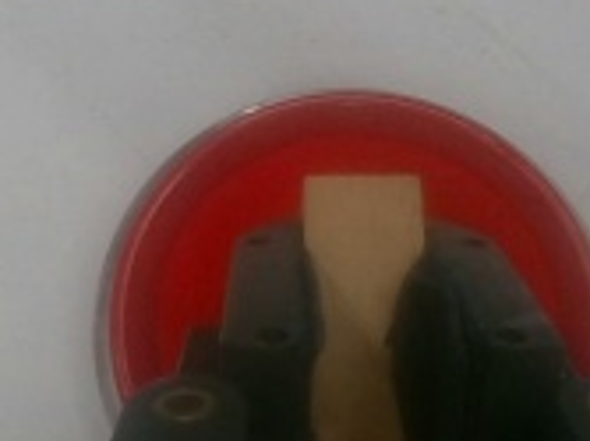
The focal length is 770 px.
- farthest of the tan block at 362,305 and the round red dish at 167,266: round red dish
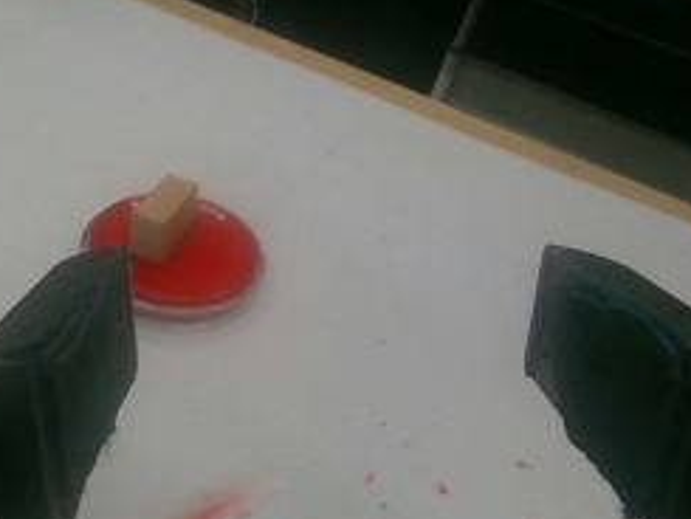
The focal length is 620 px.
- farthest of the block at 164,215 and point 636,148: point 636,148
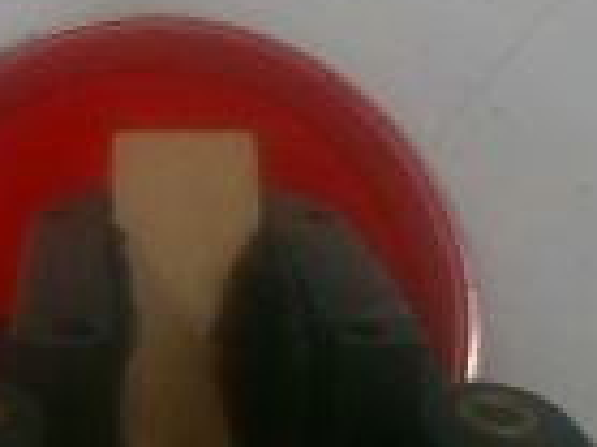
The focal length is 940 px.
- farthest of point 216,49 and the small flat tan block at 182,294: point 216,49
